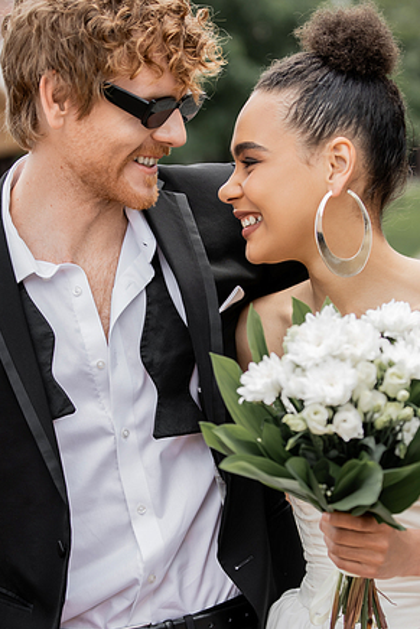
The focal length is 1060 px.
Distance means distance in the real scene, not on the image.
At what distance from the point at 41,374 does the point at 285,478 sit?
797 mm

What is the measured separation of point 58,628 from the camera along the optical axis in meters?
2.41

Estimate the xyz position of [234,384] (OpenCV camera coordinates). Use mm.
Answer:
(47, 134, 2036)

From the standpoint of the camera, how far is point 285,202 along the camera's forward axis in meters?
2.46

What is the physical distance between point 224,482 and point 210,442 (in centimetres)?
63

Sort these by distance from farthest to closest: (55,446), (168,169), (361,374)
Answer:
1. (168,169)
2. (55,446)
3. (361,374)

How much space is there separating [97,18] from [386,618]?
155cm

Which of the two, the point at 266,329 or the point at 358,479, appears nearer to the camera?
the point at 358,479

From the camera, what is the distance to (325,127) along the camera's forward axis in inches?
97.7

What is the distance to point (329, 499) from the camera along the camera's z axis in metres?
1.84

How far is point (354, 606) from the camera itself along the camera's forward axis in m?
2.12

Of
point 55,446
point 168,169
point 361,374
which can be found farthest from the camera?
point 168,169

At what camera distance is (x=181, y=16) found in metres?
2.68

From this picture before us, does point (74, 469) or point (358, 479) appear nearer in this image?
point (358, 479)

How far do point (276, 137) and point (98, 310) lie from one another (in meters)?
0.60

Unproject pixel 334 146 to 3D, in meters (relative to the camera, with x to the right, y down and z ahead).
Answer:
(0.28, -0.38, 2.44)

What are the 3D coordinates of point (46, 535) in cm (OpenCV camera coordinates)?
(-37, 51, 241)

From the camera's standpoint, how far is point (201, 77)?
289cm

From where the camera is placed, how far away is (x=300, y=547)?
2.85 m

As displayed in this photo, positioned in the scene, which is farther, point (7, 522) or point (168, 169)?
point (168, 169)

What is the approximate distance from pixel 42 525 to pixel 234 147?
3.29 ft

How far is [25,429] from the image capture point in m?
2.42

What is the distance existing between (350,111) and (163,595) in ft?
4.01
